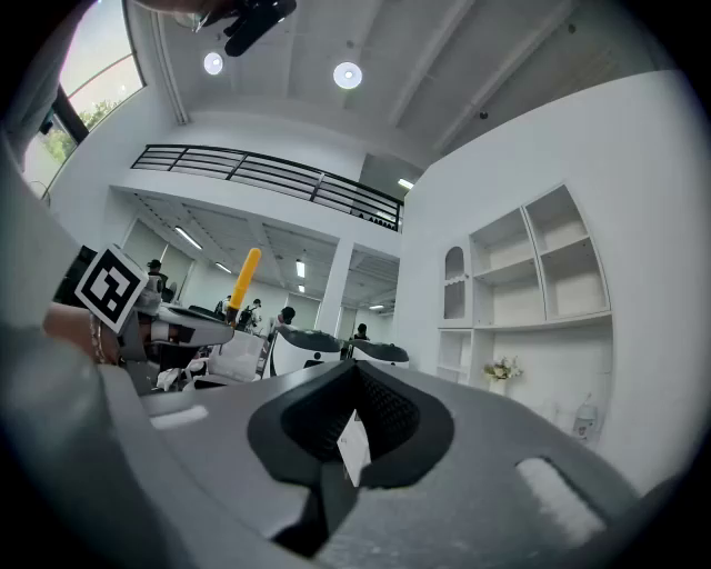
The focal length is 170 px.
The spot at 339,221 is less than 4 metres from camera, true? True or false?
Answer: True
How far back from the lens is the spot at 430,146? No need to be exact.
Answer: Relative to the camera, the spot at 430,146 sits at a depth of 3.4 metres.
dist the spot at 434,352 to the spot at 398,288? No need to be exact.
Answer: Measured point to point, the spot at 434,352 and the spot at 398,288 are 1.1 metres apart.
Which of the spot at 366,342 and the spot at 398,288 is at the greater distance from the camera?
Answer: Looking at the spot at 366,342 and the spot at 398,288, the one further back is the spot at 398,288.
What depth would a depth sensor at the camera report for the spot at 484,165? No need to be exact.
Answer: The range from the camera to the spot at 484,165 is 1.1 metres.
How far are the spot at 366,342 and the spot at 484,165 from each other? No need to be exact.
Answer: The estimated distance from the spot at 484,165 to the spot at 366,342 is 2.0 metres.
